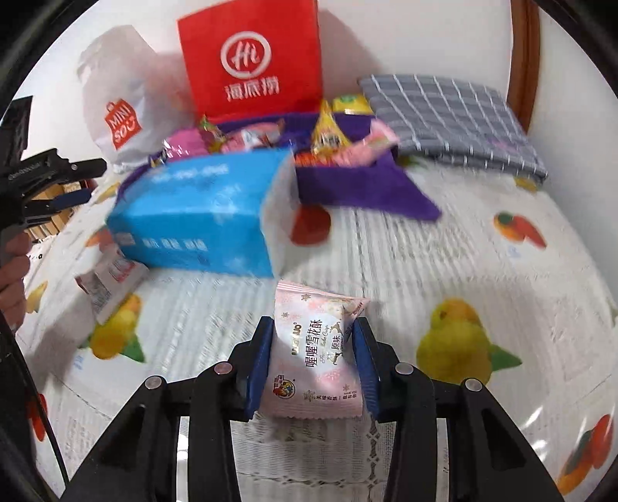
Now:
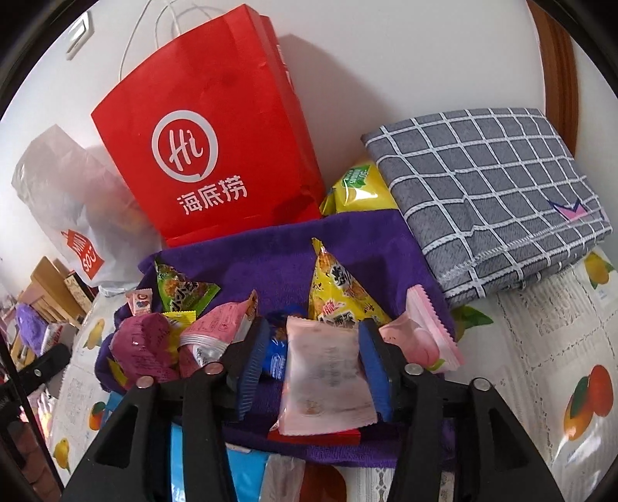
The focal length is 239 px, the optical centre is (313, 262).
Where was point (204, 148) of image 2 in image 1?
[260, 57]
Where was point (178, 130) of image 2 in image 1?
[246, 43]
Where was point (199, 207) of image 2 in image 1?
[240, 96]
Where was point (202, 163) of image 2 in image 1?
[255, 67]
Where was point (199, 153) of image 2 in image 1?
[255, 60]
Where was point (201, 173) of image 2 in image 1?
[252, 73]
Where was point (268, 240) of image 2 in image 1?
[284, 121]
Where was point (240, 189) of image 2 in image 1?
[275, 88]
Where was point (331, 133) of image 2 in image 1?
[336, 75]
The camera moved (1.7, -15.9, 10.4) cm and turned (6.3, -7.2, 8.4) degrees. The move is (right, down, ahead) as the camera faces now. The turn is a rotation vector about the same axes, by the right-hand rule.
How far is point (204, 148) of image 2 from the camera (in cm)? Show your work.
In image 1: (260, 57)
Lens distortion: too large to triangulate
Depth by eye ≈ 20.0 cm
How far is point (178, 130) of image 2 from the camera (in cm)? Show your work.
In image 1: (246, 43)
Lens distortion: too large to triangulate
Depth by eye ≈ 18.3 cm
